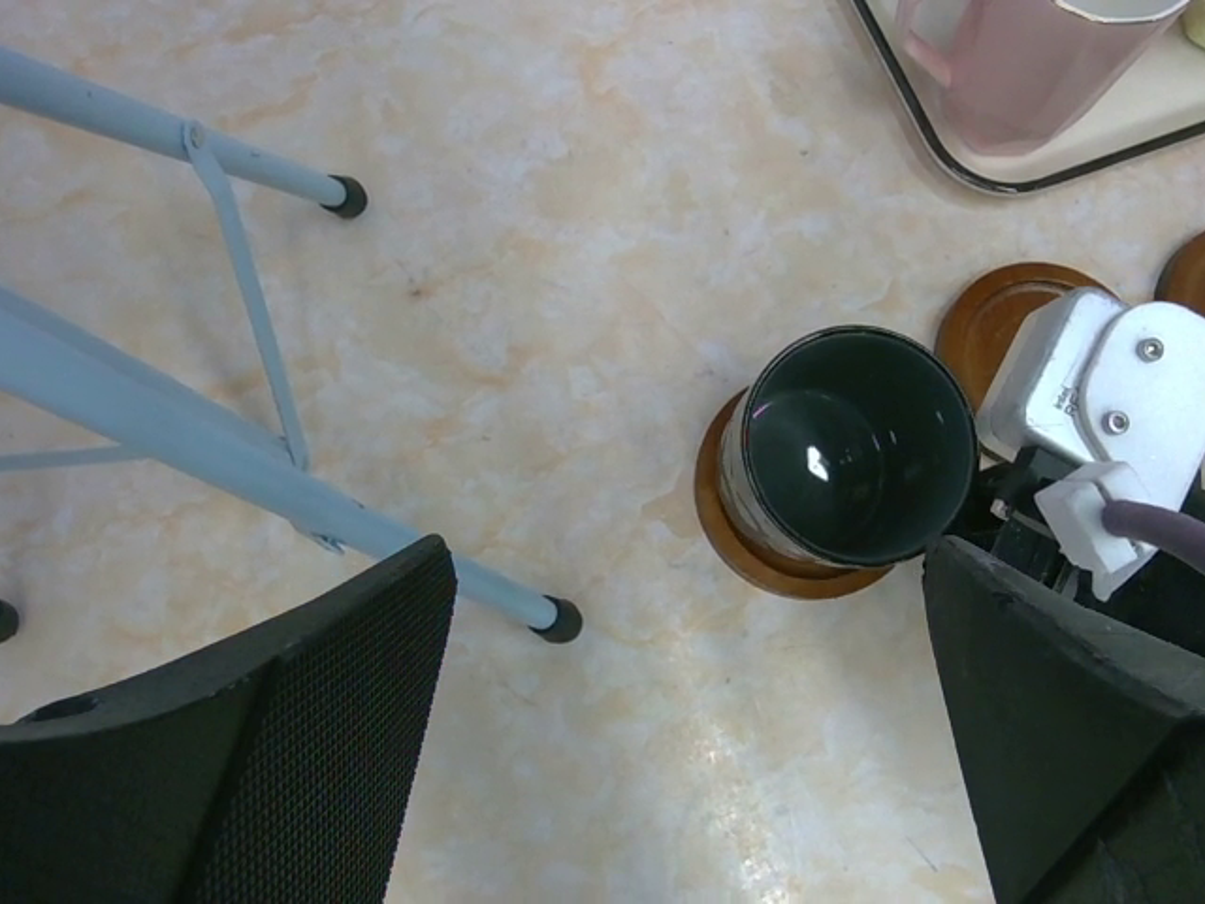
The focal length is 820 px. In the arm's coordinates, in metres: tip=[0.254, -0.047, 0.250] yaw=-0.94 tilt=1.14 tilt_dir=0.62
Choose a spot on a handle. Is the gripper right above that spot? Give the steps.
Handle: at (925, 55)
Going straight down, the gripper lands at: (670, 632)
Gap right in the image ≈ 0.119 m
Gap up in the image ≈ 0.268 m
Image right, in the arm's axes = (cos(yaw), sin(yaw)) = (cos(-0.94), sin(-0.94)) = (0.590, -0.808)
Image up, in the arm's axes = (-sin(yaw), cos(yaw)) = (0.808, 0.590)
Move = gap right * image right + gap up * image up = 0.119 * (0.590, -0.808) + 0.268 * (0.808, 0.590) = (0.287, 0.062) m
Target = tip + move = (0.254, -0.047) + (0.287, 0.062) = (0.541, 0.015) m
Distance to move = sqrt(0.287^2 + 0.062^2) = 0.294 m
Lined up (within 0.02 m)? 0.294 >= 0.02, so no
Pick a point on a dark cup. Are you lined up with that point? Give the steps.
Dark cup: at (848, 452)
Going straight down, the gripper lands at: (670, 632)
Gap right in the image ≈ 0.081 m
Gap up in the image ≈ 0.081 m
Image right, in the arm's axes = (cos(yaw), sin(yaw)) = (cos(-0.94), sin(-0.94)) = (0.590, -0.808)
Image up, in the arm's axes = (-sin(yaw), cos(yaw)) = (0.808, 0.590)
Move = gap right * image right + gap up * image up = 0.081 * (0.590, -0.808) + 0.081 * (0.808, 0.590) = (0.113, -0.018) m
Target = tip + move = (0.254, -0.047) + (0.113, -0.018) = (0.367, -0.065) m
Distance to move = sqrt(0.113^2 + (-0.018)^2) = 0.114 m
Lined up (within 0.02 m)? 0.114 >= 0.02, so no
